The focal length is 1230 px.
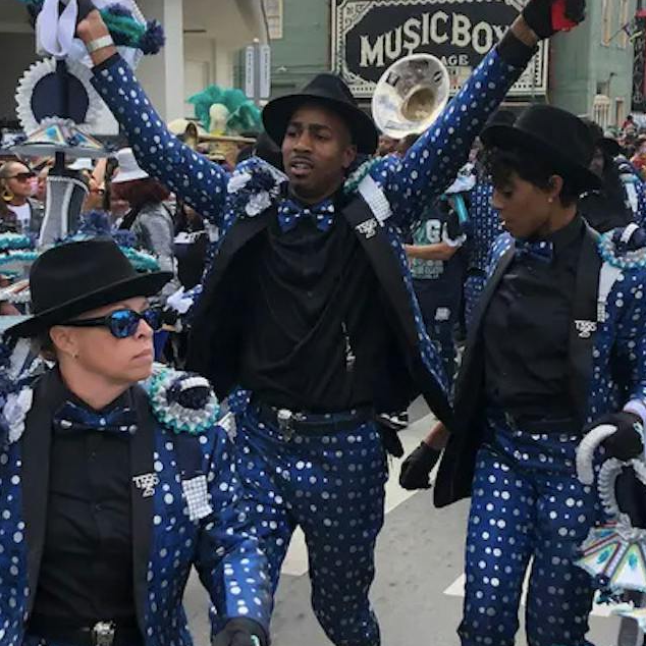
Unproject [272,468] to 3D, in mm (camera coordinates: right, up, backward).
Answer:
(-153, -441, -3729)

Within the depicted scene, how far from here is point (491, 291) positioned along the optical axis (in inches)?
147

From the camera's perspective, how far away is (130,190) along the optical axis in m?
8.08

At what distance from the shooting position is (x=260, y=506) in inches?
146

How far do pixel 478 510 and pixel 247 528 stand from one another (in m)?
1.08

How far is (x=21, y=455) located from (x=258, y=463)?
1.26 meters

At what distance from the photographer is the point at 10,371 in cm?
288

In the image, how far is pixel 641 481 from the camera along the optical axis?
10.2ft

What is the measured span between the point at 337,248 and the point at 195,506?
4.31 ft

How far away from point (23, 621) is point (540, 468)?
162 centimetres

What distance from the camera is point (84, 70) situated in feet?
12.8

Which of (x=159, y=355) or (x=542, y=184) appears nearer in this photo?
(x=542, y=184)

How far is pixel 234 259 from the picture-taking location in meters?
3.77

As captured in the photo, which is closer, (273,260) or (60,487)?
(60,487)

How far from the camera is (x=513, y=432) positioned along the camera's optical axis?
362 cm

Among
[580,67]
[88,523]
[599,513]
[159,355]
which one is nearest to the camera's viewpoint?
[88,523]

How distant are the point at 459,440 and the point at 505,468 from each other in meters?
0.19

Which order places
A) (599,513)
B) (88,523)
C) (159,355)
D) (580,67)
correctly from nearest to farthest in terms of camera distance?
(88,523)
(599,513)
(159,355)
(580,67)

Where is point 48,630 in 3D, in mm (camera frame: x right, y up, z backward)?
(-590, -659, -2614)

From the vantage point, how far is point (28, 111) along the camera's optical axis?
395 centimetres

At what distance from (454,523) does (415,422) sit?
8.43 feet

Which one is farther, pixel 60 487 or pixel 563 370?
pixel 563 370

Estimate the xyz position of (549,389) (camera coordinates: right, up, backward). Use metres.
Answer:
(0.65, -0.19, -3.57)
